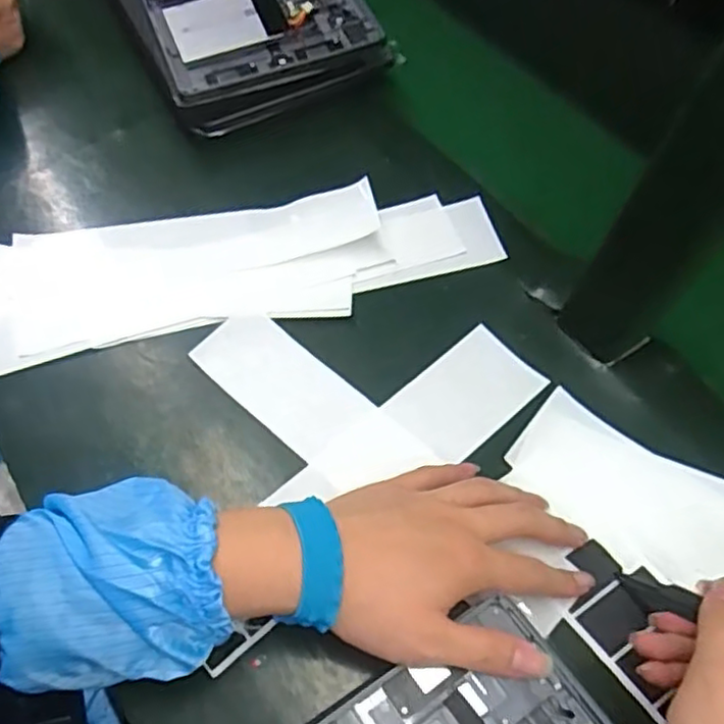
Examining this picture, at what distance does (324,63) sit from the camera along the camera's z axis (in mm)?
538

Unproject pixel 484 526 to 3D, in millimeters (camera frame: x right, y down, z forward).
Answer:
(61, 86, 351)

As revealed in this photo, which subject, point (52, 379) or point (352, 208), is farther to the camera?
point (352, 208)

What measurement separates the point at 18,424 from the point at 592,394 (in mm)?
364

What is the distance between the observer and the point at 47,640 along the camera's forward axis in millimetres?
275

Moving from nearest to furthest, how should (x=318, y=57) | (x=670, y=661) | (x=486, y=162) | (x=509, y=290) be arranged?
1. (x=670, y=661)
2. (x=509, y=290)
3. (x=318, y=57)
4. (x=486, y=162)

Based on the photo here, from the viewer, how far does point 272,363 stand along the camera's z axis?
17.29 inches

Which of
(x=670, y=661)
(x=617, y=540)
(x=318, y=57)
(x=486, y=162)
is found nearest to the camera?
(x=670, y=661)

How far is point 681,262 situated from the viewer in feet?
1.249

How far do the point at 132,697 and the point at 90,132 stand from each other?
44.9 cm

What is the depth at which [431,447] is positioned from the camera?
0.413 meters

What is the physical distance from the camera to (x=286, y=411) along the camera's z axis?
1.379ft

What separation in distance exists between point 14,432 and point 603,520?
14.37 inches

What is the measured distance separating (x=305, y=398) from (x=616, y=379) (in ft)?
0.635

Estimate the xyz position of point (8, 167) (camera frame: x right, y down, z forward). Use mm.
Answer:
(-295, -162, 540)

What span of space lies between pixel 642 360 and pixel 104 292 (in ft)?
1.189

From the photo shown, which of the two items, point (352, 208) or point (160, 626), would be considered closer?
point (160, 626)

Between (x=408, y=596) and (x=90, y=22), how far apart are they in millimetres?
608

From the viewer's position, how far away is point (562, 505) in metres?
0.408

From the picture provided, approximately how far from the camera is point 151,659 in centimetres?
29.5

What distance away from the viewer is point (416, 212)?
0.516 metres

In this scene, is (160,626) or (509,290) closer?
(160,626)

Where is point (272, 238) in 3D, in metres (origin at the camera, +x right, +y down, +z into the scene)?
(-0.067, -0.089, 0.494)
